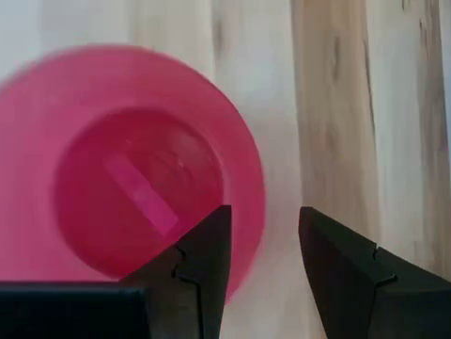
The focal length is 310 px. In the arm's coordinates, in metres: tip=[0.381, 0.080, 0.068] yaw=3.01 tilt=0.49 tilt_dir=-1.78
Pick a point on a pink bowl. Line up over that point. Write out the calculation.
Pink bowl: pixel (108, 151)
Spot straight below the gripper: (256, 222)
Gap right in the picture ~ -0.077 m
Gap up in the picture ~ 0.036 m
Picture right, in the arm's axes = (cos(yaw), sin(yaw)) = (cos(3.01), sin(3.01)) = (-0.991, 0.131)
Picture up, in the arm's axes = (-sin(yaw), cos(yaw)) = (-0.131, -0.991)
Move = gap right * picture right + gap up * picture up = -0.077 * (-0.991, 0.131) + 0.036 * (-0.131, -0.991) = (0.072, -0.046) m
Goal = tip + move = (0.381, 0.080) + (0.072, -0.046) = (0.453, 0.034) m
Distance to move = sqrt(0.072**2 + (-0.046)**2) = 0.085 m
Lined up before the move (within 0.02 m)? 0.085 >= 0.02, so no
